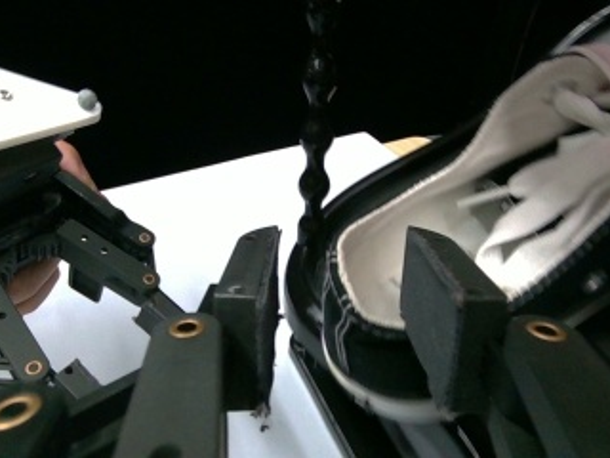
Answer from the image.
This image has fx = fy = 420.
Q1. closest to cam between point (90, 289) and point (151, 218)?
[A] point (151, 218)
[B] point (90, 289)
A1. [B]

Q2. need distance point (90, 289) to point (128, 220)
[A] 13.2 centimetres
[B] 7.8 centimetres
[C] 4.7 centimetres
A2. [C]

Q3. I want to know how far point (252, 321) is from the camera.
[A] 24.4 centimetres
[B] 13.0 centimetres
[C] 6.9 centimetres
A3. [C]

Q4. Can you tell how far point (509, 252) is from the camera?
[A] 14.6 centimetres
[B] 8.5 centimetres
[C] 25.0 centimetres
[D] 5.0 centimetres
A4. [A]

